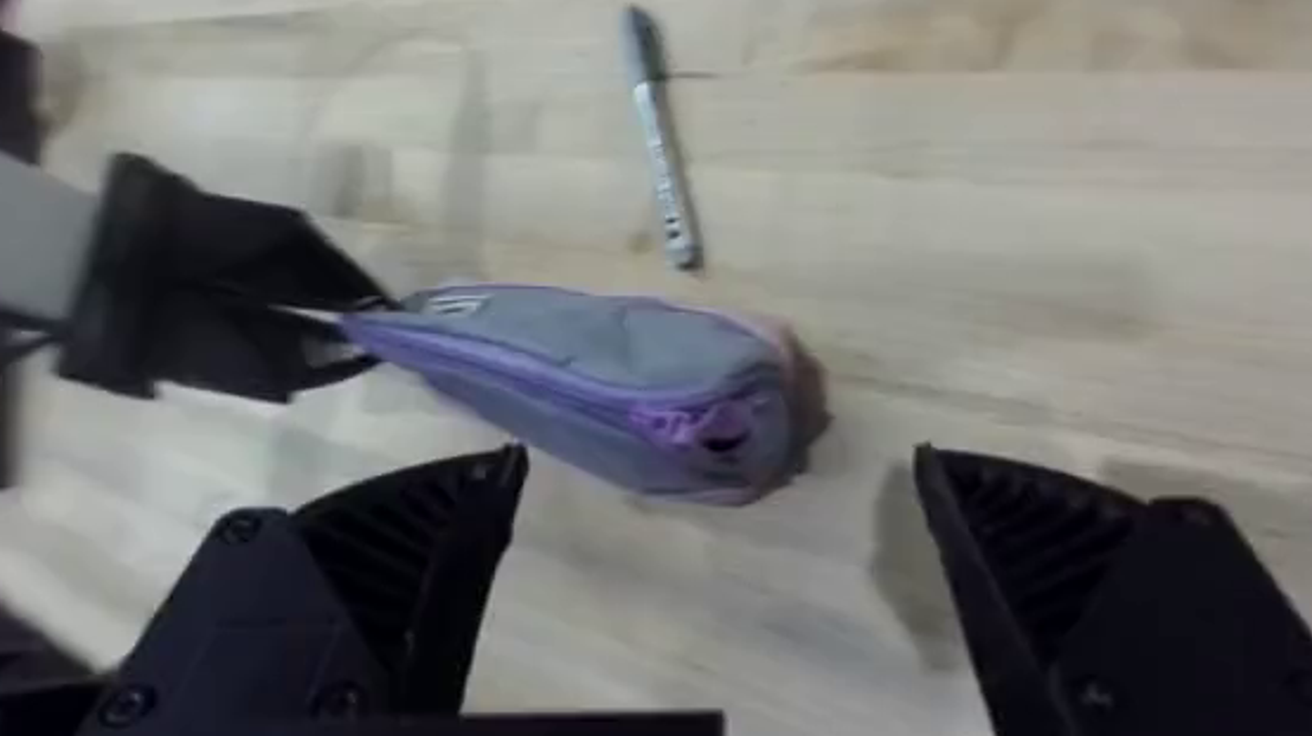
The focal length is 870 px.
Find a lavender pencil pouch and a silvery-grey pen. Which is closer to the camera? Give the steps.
Lavender pencil pouch: pixel (638, 384), depth ≈ 31.8 cm
Silvery-grey pen: pixel (642, 43), depth ≈ 43.0 cm
Compare the depths: 31.8 < 43.0
Closer to the camera: lavender pencil pouch
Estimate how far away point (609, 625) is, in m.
0.417
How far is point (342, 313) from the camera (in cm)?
39.6
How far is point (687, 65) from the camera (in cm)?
42.4
